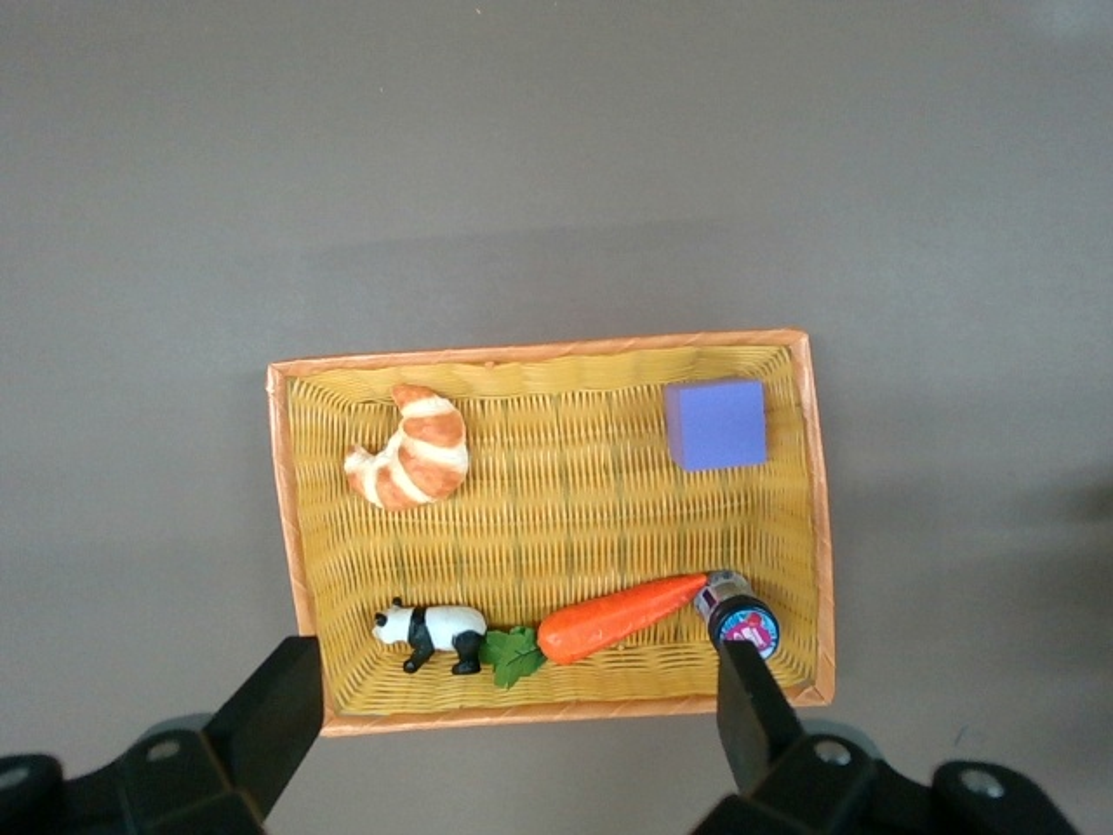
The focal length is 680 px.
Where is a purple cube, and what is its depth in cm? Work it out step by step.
Location: (715, 427)
Edges: (666, 430), (765, 422)
Span in pixels = √((765 − 666)² + (430 − 422)²) = 99 px
Real span ≈ 7.3 cm
Depth = focal length × real span ÷ span in pixels = 680 × 7.3 ÷ 99 = 50.1 cm
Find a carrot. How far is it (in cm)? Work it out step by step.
Location: (618, 614)
Edges: (539, 647), (709, 579)
Span in pixels = √((709 − 539)² + (647 − 579)²) = 183 px
Real span ≈ 14.5 cm
Depth = focal length × real span ÷ span in pixels = 680 × 14.5 ÷ 183 = 53.9 cm
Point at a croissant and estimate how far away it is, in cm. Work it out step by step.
Location: (414, 451)
Edges: (376, 507), (452, 403)
Span in pixels = √((452 − 376)² + (507 − 403)²) = 129 px
Real span ≈ 9.8 cm
Depth = focal length × real span ÷ span in pixels = 680 × 9.8 ÷ 129 = 51.7 cm
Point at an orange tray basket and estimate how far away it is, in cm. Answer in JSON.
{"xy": [541, 354], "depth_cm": 48.8}
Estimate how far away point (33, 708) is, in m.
0.566
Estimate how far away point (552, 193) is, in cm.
54.1
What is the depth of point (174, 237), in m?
0.541
